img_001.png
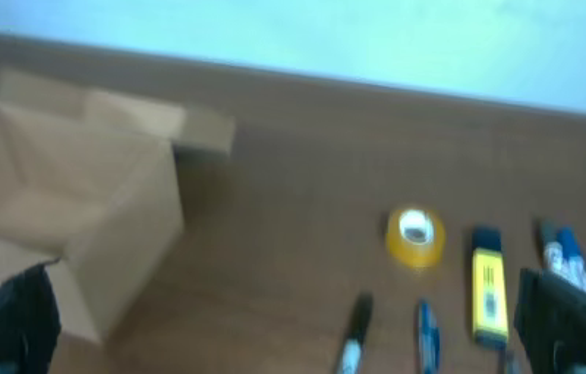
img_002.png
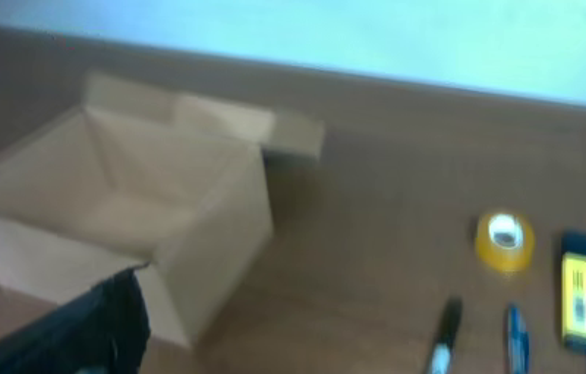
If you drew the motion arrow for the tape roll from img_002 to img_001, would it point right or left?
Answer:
Left
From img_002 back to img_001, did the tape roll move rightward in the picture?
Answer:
No
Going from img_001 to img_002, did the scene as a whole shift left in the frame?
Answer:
No
